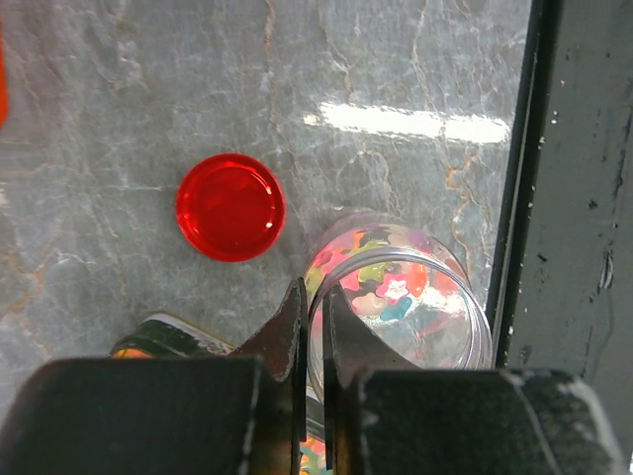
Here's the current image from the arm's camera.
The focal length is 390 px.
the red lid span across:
0.064 m.
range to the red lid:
0.239 m.
